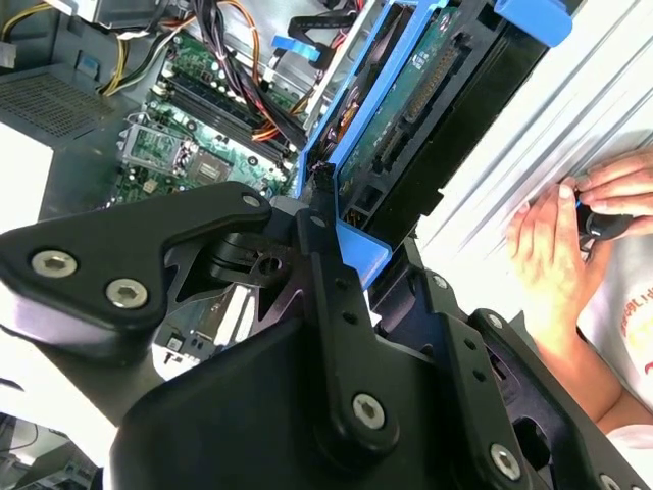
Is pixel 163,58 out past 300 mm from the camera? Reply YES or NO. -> YES
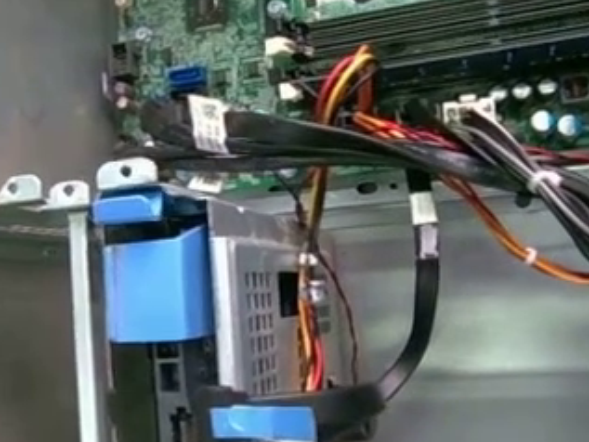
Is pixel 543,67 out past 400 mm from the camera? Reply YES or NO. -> NO
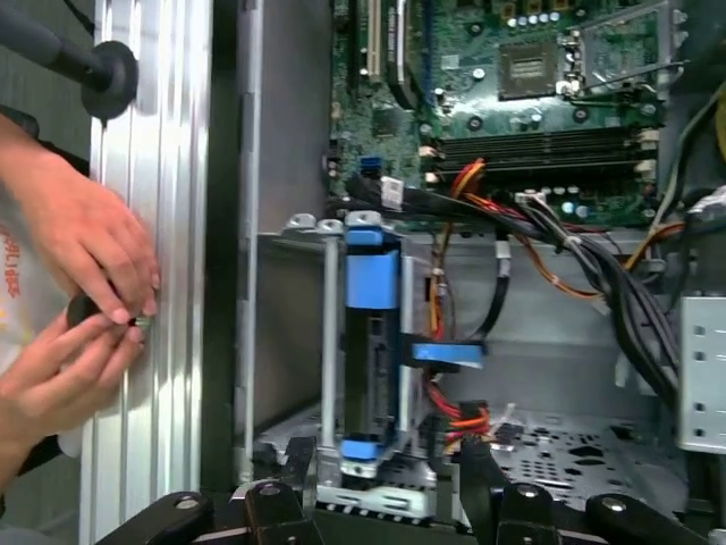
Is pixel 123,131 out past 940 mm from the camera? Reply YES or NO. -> NO
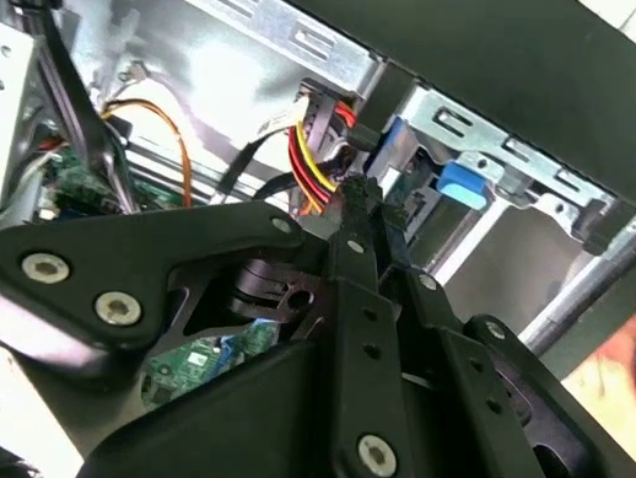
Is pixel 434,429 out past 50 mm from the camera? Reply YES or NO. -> YES
